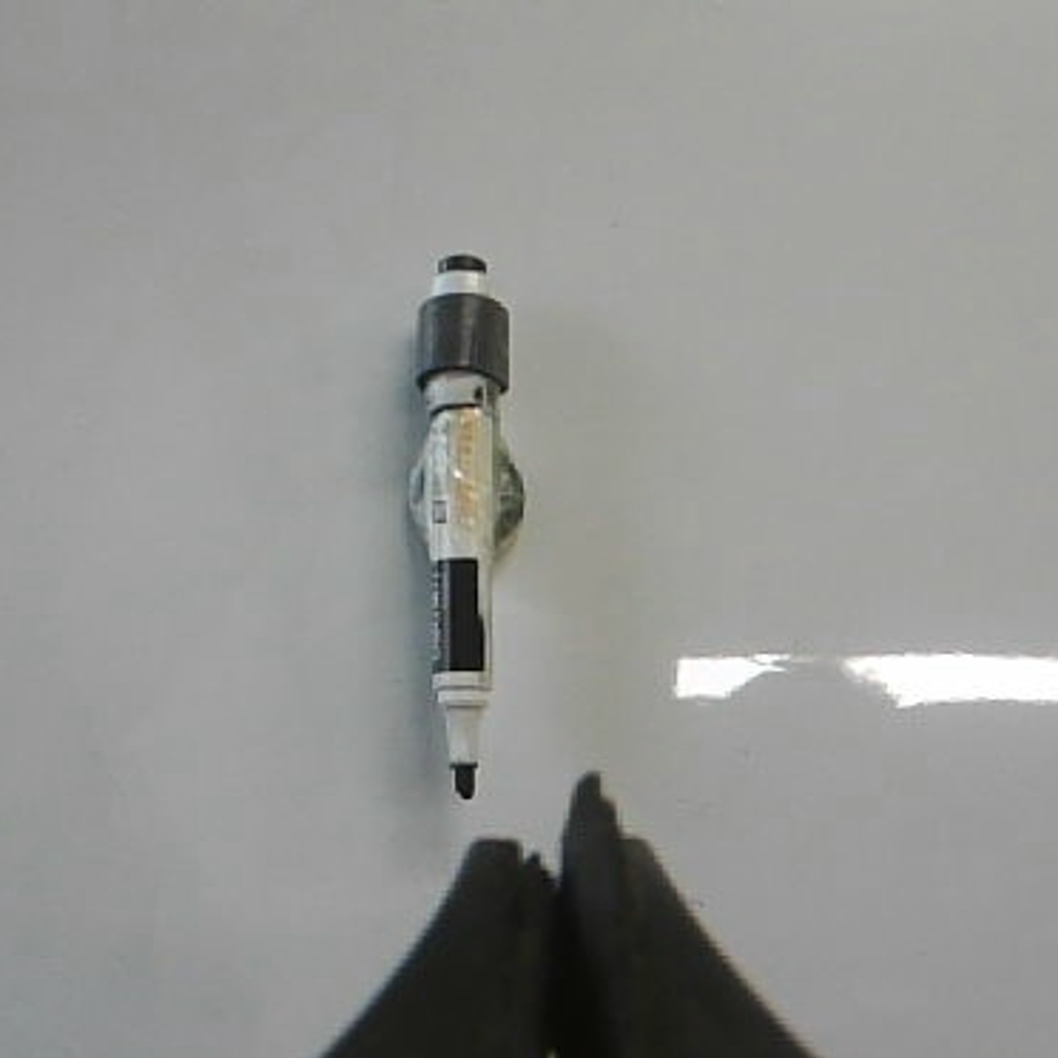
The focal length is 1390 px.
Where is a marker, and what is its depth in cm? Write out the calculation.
Pixel: (459, 516)
Opposite edges: (467, 257), (467, 797)
Size in pixels = 797 - 257 = 540 px
Physical size ≈ 13.8 cm
Distance from the camera = focal length · physical size / size in pixels = 1390 · 13.8 / 540 = 35.5 cm
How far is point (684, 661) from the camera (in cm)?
36.7
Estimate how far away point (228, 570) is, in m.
0.37
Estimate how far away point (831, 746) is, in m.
0.36
